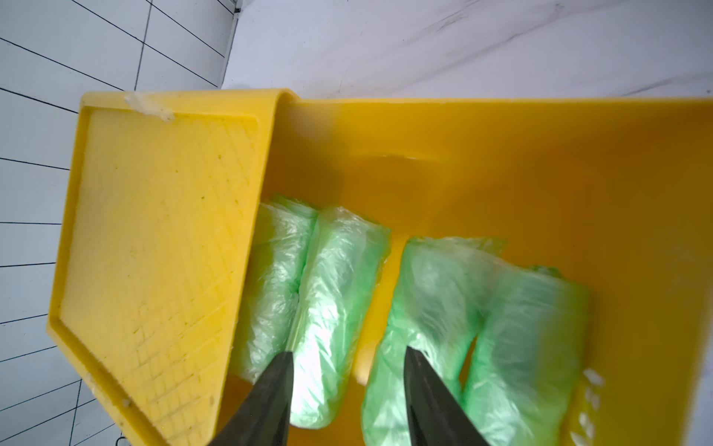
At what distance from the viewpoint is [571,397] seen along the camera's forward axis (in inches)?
3.81

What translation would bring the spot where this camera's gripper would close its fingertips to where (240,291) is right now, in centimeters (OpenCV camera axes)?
(-4.7, -2.3, 1.2)

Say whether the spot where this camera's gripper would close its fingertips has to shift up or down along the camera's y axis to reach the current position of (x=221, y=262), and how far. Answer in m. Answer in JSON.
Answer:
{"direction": "up", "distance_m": 0.033}

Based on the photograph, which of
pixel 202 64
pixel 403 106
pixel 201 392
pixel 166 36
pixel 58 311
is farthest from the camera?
pixel 202 64

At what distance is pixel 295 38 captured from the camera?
39.7 centimetres

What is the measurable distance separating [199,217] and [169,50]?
49.9cm

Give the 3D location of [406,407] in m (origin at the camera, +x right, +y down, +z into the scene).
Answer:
(0.022, 0.064, 0.094)

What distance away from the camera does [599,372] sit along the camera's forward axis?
9.0cm

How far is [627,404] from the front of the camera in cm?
7.8

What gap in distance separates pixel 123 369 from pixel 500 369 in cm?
20.7

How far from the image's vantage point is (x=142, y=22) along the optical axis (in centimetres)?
40.9

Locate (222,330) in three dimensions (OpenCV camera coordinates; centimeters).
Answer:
(-5.7, 4.5, 11.2)

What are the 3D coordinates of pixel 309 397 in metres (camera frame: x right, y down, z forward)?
(-0.020, 0.084, 0.128)

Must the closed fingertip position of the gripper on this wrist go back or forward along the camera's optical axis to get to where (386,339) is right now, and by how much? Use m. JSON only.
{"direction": "forward", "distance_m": 0.025}

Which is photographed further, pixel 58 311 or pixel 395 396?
pixel 58 311

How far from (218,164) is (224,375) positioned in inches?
3.56

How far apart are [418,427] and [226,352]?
0.269 feet

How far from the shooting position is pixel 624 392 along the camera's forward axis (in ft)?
0.259

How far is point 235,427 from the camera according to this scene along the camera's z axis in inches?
2.41

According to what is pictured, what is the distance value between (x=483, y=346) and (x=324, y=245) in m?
0.083

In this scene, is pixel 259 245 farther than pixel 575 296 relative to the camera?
Yes

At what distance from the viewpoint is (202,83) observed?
0.507 meters

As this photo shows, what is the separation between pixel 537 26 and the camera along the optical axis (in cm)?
25.3

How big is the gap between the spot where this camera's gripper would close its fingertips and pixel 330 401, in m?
0.053

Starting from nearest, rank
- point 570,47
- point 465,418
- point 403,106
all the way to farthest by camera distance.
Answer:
point 465,418, point 403,106, point 570,47

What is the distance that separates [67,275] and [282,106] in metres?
0.227

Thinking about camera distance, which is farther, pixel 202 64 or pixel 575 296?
pixel 202 64
